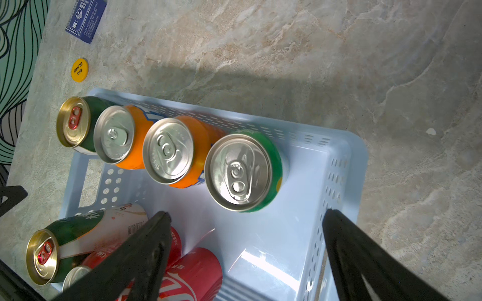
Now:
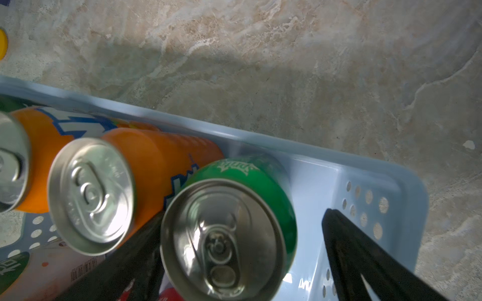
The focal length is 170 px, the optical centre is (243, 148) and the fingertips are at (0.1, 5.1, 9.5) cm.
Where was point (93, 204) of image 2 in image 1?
[168, 156]
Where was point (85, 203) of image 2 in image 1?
[164, 155]
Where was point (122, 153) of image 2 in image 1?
[187, 126]
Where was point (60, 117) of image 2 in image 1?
[145, 110]
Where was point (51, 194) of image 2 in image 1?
[144, 151]
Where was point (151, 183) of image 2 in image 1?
[201, 145]
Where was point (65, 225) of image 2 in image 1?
[150, 170]
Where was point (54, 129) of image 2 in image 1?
[143, 117]
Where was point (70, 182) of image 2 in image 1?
[155, 144]
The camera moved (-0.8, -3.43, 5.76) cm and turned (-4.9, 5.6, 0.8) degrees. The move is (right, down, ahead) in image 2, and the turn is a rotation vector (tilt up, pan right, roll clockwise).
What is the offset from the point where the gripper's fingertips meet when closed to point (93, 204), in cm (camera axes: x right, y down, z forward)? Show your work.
In image 1: (168, 156)
Lens distortion: small
Corrected for the turn = (168, 156) rotated by (4.9, -5.6, -0.8) degrees = (147, 143)
Shift in y = 143 - 204 = -61 px
Pixels from centre = 143 - 148 = -5 px
Depth = (focal length · move down - pixels from centre · move ahead) / shift = (170 · (-3.43) - (-5) · 5.76) / (-61) = (-583.1 - (-28.8)) / (-61) = -554.3 / (-61) = 9.1 cm
Right of the camera ≈ -8.1 cm
Down from the camera ≈ 2.8 cm
From the fingertips = (right, down, depth) - fingertips = (-8.1, 2.8, 9.1) - (0.1, 5.1, 9.5) = (-8.2, -2.3, -0.4) cm
Would closing now pinch that exact spot? no
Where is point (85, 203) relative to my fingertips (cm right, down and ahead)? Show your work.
In image 1: (164, 155)
Lens distortion: small
Corrected for the turn = (164, 155) rotated by (4.9, -5.6, -0.8) degrees = (143, 142)
Shift in y = 142 - 203 = -61 px
Pixels from centre = 142 - 148 = -6 px
Depth = (focal length · move down - pixels from centre · move ahead) / shift = (170 · (-3.43) - (-6) · 5.76) / (-61) = (-583.1 - (-34.56)) / (-61) = -548.54 / (-61) = 9.0 cm
Right of the camera ≈ -8.4 cm
Down from the camera ≈ 2.7 cm
From the fingertips = (right, down, depth) - fingertips = (-8.4, 2.7, 9.0) - (0.1, 5.1, 9.5) = (-8.5, -2.4, -0.5) cm
Would closing now pinch that exact spot? no
